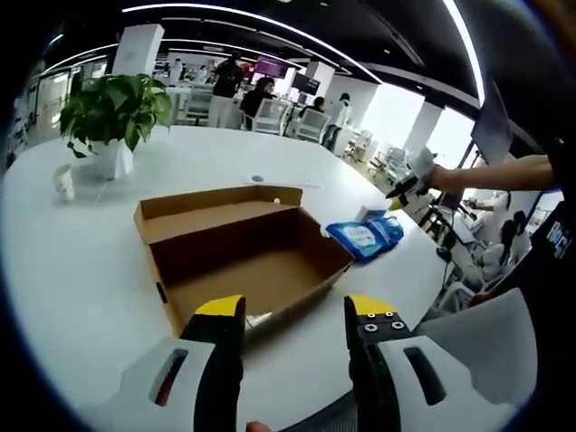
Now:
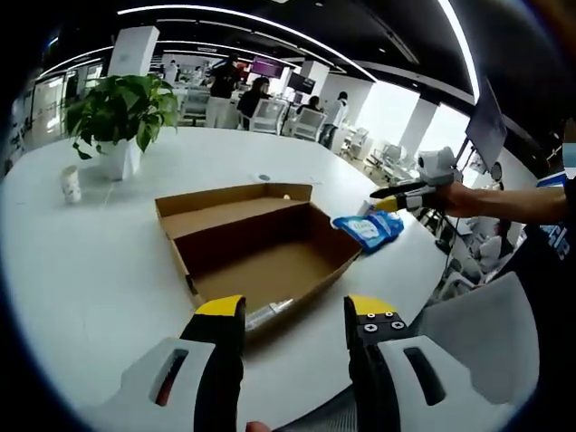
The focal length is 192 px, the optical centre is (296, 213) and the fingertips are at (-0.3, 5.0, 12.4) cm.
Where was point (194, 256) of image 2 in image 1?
[171, 263]
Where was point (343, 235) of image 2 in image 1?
[334, 244]
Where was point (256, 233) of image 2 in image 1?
[239, 239]
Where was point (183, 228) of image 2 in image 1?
[160, 233]
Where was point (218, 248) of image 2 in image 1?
[197, 255]
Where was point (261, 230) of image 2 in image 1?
[244, 236]
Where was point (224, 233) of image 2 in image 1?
[204, 238]
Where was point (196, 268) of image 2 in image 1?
[175, 275]
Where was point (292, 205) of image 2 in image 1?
[281, 209]
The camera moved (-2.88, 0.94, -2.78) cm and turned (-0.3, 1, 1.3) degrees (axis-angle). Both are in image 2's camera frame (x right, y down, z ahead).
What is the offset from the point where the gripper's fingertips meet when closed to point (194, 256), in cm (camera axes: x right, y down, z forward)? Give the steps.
Match in image 1: (171, 263)
Lens distortion: too large to triangulate
Depth ≈ 25.8 cm
Right of the camera ≈ -15.7 cm
Down from the camera ≈ 6.6 cm
Offset = (right, down, depth) - fingertips = (-15.7, 6.6, 25.8) - (-0.3, 5.0, 12.4) = (-15.4, 1.6, 13.4) cm
Between the fingers? no
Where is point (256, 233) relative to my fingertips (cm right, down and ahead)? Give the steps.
Match in image 1: (239, 239)
Lens distortion: too large to triangulate
Depth ≈ 34.4 cm
Right of the camera ≈ -7.3 cm
Down from the camera ≈ 3.5 cm
Offset = (right, down, depth) - fingertips = (-7.3, 3.5, 34.4) - (-0.3, 5.0, 12.4) = (-7.0, -1.5, 22.0) cm
Between the fingers? no
